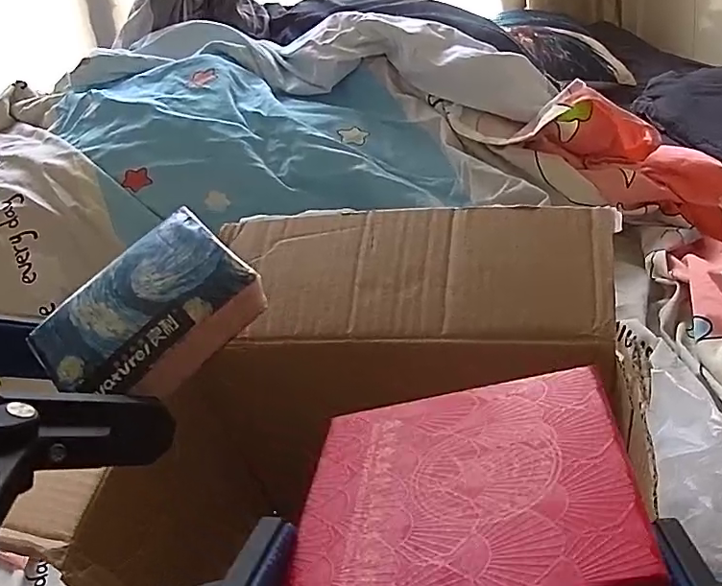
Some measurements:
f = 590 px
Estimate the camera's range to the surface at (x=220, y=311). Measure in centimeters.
15.7 centimeters
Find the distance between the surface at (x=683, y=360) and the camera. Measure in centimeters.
40.7 centimeters
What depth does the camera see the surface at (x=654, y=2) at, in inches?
48.5 inches
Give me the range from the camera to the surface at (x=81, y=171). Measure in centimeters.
60.5 centimeters
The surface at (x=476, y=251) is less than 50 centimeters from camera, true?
yes
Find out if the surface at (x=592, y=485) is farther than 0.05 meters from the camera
yes
